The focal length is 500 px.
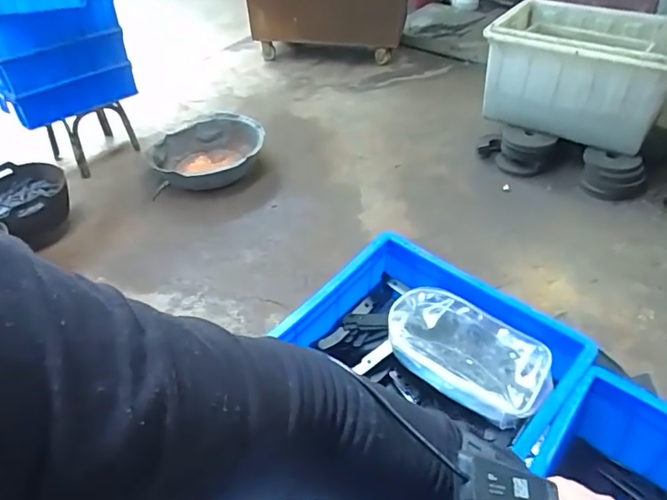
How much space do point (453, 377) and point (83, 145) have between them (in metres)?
2.197

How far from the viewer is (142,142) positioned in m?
2.376

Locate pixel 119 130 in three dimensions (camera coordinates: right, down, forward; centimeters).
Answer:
(-101.6, -56.9, 236.4)

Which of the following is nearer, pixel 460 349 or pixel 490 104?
pixel 460 349

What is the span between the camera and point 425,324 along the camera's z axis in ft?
2.076

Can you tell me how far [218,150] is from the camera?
7.430 ft

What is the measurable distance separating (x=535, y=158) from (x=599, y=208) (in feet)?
1.038

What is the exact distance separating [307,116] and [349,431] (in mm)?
2370

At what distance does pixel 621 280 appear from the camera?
158.8 centimetres

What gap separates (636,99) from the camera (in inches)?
69.43

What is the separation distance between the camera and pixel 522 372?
585 millimetres

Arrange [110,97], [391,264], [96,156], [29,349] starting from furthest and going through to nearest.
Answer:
[96,156]
[110,97]
[391,264]
[29,349]

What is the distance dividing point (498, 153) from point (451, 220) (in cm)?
43.7

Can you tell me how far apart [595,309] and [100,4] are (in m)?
2.191

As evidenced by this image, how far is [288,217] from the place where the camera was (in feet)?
6.251

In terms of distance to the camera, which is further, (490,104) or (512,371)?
(490,104)

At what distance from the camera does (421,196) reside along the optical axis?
2.036 meters

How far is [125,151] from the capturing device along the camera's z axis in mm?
2349

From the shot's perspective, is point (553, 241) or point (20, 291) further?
point (553, 241)

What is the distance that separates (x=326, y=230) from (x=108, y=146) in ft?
4.039

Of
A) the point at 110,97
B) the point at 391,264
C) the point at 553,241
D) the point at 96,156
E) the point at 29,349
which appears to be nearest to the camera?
the point at 29,349

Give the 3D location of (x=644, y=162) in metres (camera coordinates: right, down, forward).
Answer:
(1.186, -0.336, 1.902)

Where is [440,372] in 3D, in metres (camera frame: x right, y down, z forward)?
(0.126, 0.144, 0.587)
